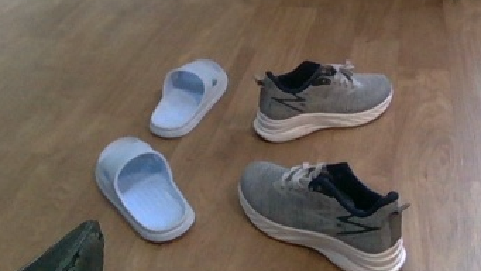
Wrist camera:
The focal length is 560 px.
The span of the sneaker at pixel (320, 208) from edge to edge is 11.9 cm.
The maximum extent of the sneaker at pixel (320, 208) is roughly 25.1 cm.
